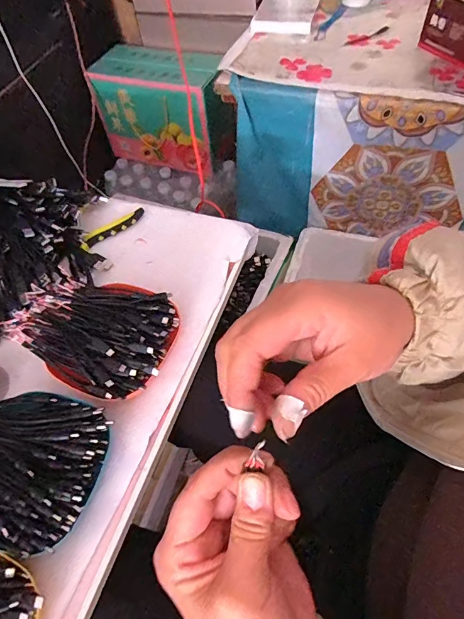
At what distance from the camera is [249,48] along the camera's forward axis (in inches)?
31.63

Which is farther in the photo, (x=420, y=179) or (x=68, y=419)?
(x=420, y=179)

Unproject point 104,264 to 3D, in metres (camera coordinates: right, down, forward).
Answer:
(-0.173, -0.061, 0.543)

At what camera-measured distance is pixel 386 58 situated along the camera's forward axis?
0.754 metres

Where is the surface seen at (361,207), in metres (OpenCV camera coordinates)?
(0.281, -0.220, 0.869)

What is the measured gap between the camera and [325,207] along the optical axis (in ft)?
2.990

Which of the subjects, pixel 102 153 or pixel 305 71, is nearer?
pixel 305 71

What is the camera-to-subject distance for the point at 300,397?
20.5 centimetres

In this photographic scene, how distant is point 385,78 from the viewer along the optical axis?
0.717 meters

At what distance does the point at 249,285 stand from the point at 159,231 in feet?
1.312

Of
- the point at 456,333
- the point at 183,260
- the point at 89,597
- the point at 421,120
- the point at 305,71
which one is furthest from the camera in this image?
the point at 305,71

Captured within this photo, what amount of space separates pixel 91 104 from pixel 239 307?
2.105ft

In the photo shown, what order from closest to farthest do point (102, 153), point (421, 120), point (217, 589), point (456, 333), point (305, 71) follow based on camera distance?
1. point (217, 589)
2. point (456, 333)
3. point (421, 120)
4. point (305, 71)
5. point (102, 153)

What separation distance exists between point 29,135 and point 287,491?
0.919 metres

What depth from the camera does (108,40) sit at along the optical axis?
3.208 ft

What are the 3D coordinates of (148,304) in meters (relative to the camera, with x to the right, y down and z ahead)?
(-0.093, -0.005, 0.444)

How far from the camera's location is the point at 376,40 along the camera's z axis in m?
0.789

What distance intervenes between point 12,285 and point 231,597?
46.5cm

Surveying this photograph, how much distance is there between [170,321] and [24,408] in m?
0.170

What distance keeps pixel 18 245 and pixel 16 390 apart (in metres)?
0.196

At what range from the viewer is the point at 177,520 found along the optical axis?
0.693 feet

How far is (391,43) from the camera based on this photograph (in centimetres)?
78.3

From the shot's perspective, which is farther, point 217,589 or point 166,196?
point 166,196
